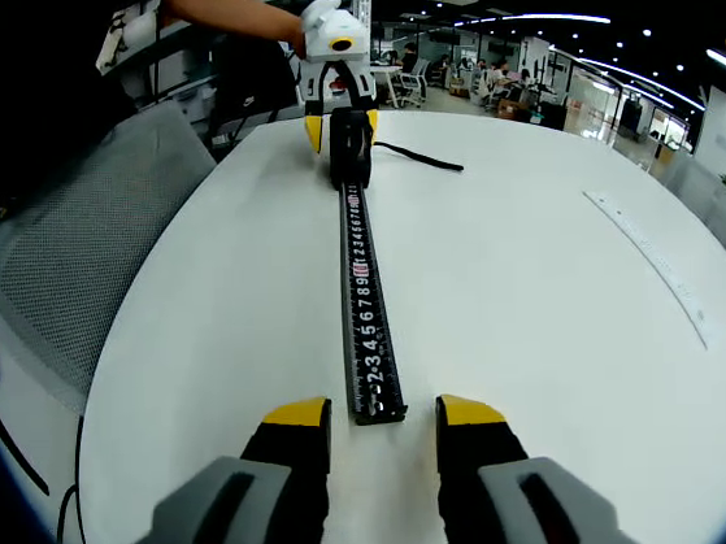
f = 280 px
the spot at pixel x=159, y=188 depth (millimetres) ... 285
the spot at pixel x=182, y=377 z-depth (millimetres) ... 142
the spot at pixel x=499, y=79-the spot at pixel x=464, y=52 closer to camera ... spot at pixel x=499, y=79
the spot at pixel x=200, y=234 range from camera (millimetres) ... 253
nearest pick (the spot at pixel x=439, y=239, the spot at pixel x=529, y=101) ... spot at pixel x=439, y=239
